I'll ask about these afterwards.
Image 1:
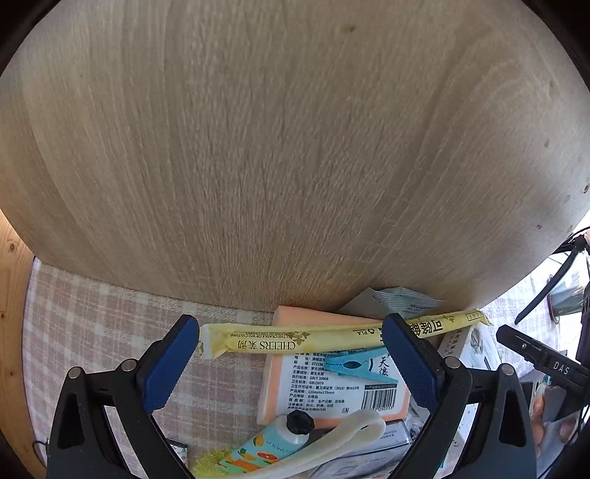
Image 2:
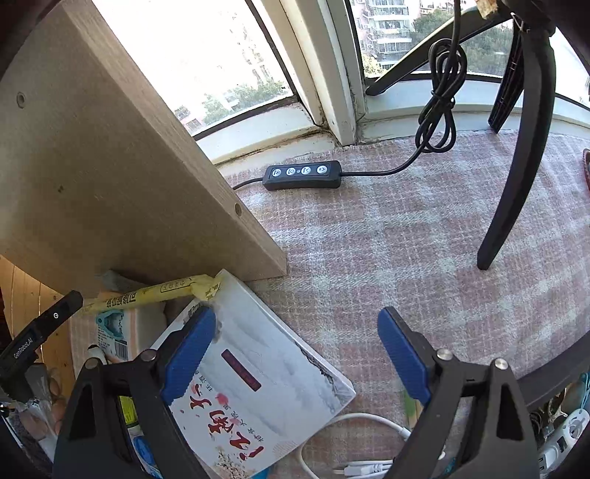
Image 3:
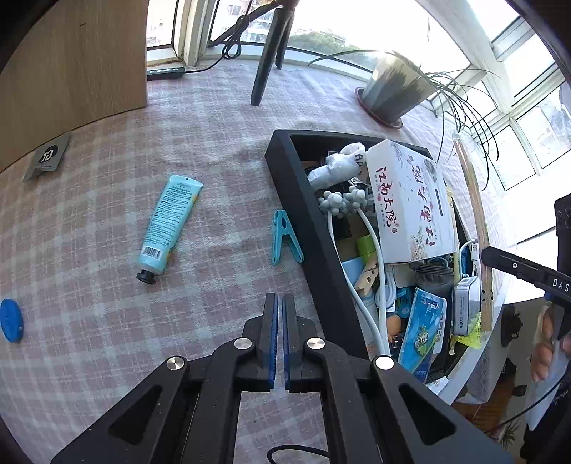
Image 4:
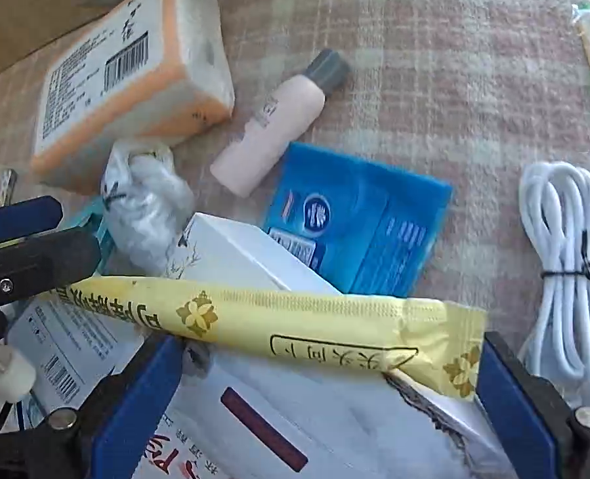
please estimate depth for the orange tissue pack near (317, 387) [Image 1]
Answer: The camera is 6.4 inches from the orange tissue pack near (317, 387).
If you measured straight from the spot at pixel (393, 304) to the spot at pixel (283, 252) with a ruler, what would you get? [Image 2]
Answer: About 4.0 inches, straight-line.
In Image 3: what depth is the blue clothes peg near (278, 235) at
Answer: That's 7.4 inches.
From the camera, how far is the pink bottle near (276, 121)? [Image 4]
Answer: Somewhere near 7.5 inches.
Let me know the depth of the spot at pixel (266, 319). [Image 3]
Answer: Around 3.6 inches.
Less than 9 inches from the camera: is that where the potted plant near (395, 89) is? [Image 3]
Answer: No
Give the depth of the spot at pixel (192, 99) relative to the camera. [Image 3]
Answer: The camera is 7.9 inches from the spot at pixel (192, 99).
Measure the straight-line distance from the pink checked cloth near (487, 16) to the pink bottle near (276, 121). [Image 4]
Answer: It's about 4.8 inches.
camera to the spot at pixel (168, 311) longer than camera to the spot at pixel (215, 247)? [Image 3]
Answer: No
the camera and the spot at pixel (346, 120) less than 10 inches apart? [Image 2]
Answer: Yes
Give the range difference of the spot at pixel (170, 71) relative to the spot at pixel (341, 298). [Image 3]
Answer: That's about 1.7 inches.
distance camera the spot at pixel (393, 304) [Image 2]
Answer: Around 6.3 inches.
